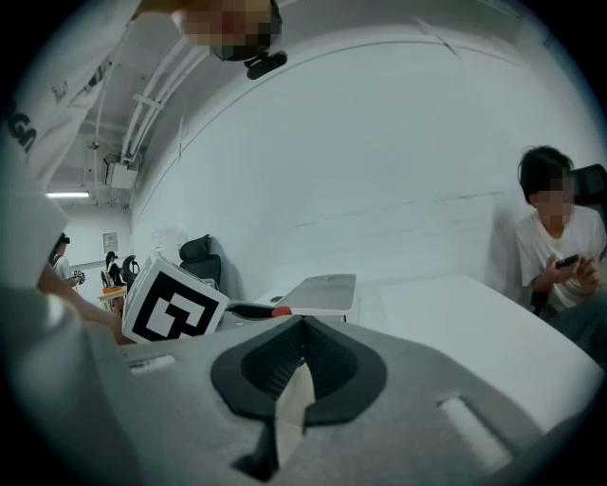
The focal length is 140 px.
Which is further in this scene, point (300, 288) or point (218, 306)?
point (300, 288)

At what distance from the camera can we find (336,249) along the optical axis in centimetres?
60.7

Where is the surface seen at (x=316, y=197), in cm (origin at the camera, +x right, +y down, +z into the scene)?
(5.2, -20.0, 62.2)

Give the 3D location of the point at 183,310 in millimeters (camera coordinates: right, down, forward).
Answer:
(-94, 53, 85)

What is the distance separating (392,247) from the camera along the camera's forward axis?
0.520 metres

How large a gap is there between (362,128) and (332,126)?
5.61 inches

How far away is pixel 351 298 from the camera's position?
319 mm

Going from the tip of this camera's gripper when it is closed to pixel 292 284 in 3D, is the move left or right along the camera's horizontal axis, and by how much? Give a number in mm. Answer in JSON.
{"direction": "left", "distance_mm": 54}

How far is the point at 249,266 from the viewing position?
79.8 centimetres

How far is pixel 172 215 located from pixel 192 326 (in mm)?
1754

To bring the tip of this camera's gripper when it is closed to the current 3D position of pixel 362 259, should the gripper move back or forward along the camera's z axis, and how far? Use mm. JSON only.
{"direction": "forward", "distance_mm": 461}

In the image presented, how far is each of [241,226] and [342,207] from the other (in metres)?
0.577

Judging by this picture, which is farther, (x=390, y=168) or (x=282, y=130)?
(x=282, y=130)

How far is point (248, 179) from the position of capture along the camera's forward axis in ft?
2.481

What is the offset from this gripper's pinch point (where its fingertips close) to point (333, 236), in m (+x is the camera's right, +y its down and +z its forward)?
(0.130, -0.078, 0.501)

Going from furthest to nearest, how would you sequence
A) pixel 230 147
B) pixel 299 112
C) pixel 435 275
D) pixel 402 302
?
pixel 230 147 → pixel 299 112 → pixel 435 275 → pixel 402 302

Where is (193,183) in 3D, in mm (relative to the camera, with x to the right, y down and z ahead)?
(-950, -503, 988)

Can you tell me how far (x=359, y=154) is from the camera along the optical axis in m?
0.535

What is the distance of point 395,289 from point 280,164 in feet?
2.513

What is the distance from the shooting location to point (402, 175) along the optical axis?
480mm

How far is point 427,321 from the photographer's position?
0.256 meters

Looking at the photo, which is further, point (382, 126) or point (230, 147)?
point (230, 147)

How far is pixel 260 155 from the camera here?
714mm

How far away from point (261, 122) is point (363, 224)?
0.836 meters

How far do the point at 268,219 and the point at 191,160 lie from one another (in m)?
1.097

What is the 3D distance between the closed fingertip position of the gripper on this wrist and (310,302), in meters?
0.249

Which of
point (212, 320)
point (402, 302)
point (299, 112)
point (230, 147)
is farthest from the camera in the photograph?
point (230, 147)
